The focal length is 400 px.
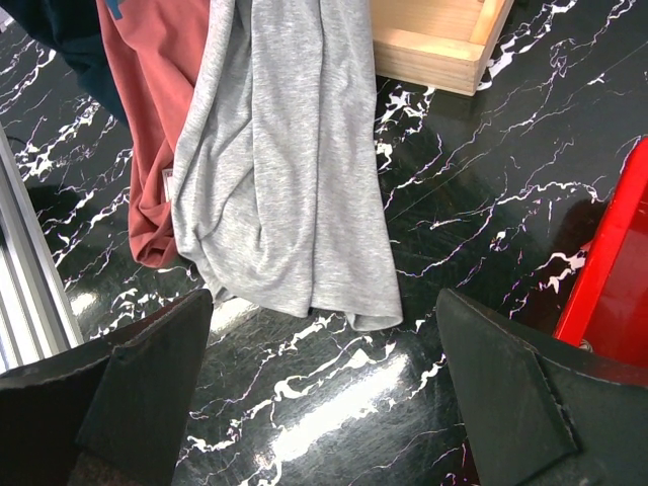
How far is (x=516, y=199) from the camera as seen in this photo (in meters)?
0.347

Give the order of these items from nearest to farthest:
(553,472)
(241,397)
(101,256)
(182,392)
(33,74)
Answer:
(553,472) < (182,392) < (241,397) < (101,256) < (33,74)

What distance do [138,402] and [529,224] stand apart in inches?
13.18

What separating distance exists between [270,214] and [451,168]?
0.171m

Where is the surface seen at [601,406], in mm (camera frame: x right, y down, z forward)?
(43, 25, 61)

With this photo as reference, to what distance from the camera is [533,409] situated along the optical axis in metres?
0.082

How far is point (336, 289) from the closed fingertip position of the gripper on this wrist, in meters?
0.209

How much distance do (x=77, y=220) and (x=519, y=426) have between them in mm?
527

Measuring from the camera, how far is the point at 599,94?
34.6 cm

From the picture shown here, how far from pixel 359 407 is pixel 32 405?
318mm

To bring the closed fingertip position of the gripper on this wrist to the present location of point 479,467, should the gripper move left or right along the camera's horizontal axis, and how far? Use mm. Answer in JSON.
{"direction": "right", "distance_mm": 45}

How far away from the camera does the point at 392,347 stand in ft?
1.147

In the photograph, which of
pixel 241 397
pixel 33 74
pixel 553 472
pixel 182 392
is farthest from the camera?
pixel 33 74

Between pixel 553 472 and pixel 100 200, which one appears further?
pixel 100 200

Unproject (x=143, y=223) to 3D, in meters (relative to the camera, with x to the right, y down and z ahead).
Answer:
(-0.187, -0.024, 0.400)

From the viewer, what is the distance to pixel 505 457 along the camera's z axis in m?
0.095

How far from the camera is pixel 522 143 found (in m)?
0.355

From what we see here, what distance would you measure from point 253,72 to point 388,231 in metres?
0.188

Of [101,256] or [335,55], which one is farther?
[101,256]

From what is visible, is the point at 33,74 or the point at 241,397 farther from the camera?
the point at 33,74

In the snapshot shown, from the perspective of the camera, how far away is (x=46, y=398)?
0.062 metres

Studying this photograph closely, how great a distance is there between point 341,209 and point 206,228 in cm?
12.5

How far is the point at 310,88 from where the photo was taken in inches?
14.49

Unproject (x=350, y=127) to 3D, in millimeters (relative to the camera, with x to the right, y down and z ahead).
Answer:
(22, -116, 384)

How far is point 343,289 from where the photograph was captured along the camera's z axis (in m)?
0.356

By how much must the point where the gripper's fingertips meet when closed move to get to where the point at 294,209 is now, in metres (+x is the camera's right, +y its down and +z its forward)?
(-0.029, -0.054, 0.207)

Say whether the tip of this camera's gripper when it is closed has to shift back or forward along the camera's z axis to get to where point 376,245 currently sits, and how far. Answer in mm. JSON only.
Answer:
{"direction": "forward", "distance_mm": 211}
